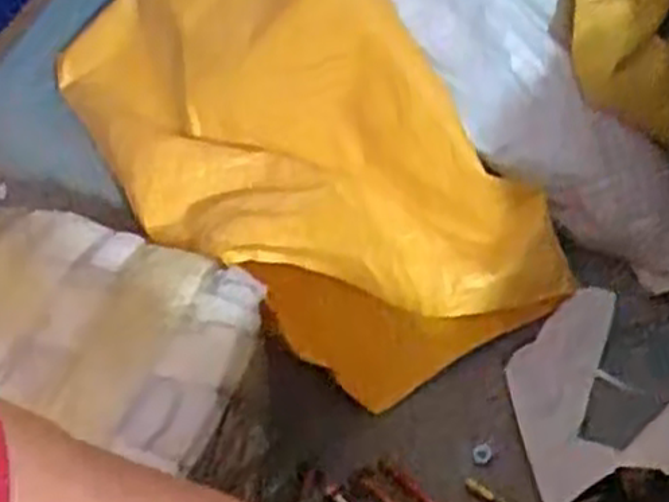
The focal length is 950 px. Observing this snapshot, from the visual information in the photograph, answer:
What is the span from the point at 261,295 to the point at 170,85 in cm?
46.2

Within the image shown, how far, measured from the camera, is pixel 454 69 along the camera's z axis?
108.8 centimetres

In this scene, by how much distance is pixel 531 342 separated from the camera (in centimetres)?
91.9

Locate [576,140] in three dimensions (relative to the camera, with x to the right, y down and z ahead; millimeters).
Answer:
(252, -114, 965)

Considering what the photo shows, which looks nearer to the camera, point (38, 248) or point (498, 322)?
point (38, 248)

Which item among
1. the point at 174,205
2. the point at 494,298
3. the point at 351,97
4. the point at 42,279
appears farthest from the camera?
the point at 351,97

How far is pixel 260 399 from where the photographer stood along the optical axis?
76.2 centimetres

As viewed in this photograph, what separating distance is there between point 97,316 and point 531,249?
429mm

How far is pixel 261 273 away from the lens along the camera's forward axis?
2.488 ft

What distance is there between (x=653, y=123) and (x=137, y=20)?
63.2 centimetres

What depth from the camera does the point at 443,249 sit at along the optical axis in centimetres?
88.3

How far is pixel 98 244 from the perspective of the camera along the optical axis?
76.6 centimetres

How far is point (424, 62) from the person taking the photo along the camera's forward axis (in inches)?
40.55

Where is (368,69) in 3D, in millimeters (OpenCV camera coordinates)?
(38, -206, 1066)

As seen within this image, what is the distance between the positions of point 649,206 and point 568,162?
0.095 m

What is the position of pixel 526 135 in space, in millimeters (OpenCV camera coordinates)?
(199, -119, 965)

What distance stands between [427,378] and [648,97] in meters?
0.378

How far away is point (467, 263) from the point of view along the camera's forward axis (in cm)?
89.3

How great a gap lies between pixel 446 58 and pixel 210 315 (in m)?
0.507

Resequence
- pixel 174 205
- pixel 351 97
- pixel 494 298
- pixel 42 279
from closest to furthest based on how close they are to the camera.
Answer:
pixel 42 279 < pixel 494 298 < pixel 174 205 < pixel 351 97

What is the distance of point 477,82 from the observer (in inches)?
43.07

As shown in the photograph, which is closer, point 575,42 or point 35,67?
point 575,42

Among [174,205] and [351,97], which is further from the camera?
[351,97]
